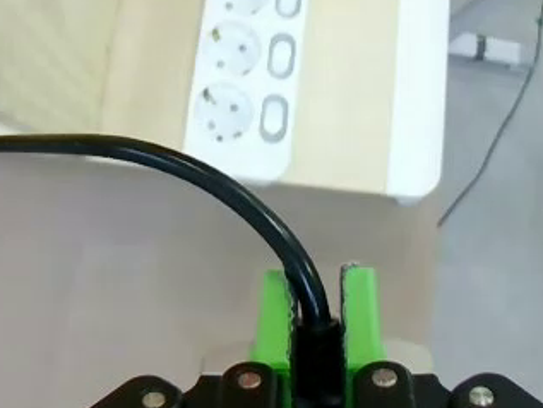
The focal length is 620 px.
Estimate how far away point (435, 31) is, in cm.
46.0
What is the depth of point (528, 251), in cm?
144.6
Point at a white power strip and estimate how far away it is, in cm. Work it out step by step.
Location: (242, 112)
Edges: (200, 45), (302, 57)
Apparent span = √((302 - 200)² + (57 - 45)²) = 103 px
Actual span ≈ 6.7 cm
Depth = focal length · actual span / apparent span = 620 · 6.7 / 103 = 40.3 cm
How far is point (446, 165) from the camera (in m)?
1.45
